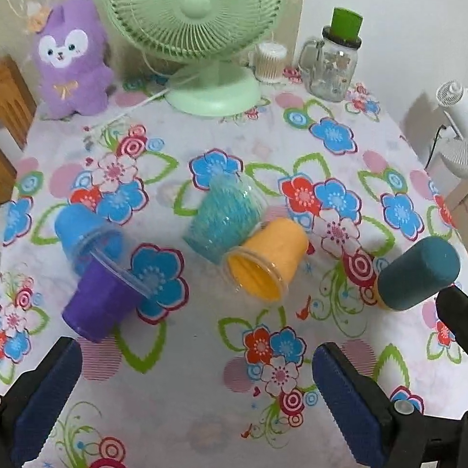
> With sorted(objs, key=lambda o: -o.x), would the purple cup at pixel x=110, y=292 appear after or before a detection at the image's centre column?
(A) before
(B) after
B
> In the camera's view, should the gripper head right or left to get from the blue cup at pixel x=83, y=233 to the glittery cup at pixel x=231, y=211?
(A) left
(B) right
B
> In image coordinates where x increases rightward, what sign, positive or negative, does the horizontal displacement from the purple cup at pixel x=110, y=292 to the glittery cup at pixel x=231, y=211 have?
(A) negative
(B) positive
B
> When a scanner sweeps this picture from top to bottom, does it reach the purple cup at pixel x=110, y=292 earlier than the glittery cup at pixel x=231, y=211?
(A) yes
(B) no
B
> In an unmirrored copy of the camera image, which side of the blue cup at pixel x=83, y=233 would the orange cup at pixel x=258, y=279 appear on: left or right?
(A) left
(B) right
B
